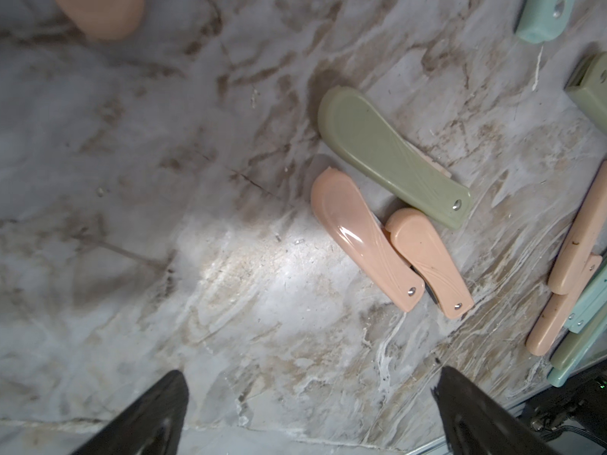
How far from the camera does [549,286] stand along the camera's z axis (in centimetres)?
20.0

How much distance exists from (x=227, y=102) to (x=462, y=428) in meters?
0.129

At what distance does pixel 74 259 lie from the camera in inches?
3.95

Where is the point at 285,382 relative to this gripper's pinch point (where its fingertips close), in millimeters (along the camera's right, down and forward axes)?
(-14, 38, 65)

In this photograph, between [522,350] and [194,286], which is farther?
[522,350]

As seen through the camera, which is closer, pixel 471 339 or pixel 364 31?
pixel 364 31

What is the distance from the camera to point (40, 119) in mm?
84

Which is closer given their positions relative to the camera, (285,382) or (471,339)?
(285,382)

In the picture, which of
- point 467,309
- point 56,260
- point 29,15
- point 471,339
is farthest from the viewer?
point 471,339

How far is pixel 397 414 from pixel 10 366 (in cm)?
24.9

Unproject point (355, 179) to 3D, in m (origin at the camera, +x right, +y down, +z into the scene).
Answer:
(0.025, -0.021, 0.123)

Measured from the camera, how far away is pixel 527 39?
11.8 centimetres

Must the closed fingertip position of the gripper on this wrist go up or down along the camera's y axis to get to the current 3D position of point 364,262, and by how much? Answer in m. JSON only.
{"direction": "up", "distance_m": 0.037}

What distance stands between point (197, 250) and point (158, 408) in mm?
55

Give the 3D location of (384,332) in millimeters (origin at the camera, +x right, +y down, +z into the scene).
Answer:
(55, 67, 168)

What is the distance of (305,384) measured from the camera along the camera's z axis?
16.4cm

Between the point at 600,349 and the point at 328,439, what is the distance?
0.359 meters

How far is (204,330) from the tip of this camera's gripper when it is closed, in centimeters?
6.3

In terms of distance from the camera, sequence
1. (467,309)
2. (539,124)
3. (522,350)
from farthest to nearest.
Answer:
(522,350), (467,309), (539,124)

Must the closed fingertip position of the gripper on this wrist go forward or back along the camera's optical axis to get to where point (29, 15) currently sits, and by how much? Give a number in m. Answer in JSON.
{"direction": "back", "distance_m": 0.018}

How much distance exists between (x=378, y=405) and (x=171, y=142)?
22.0cm

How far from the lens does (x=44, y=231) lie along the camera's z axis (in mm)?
95

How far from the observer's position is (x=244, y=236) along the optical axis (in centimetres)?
11.6

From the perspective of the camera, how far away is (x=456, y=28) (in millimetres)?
110

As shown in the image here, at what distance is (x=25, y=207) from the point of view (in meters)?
0.091

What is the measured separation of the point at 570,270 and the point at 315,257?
0.207 m

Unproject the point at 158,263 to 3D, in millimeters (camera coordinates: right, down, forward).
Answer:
(-61, 14, 110)
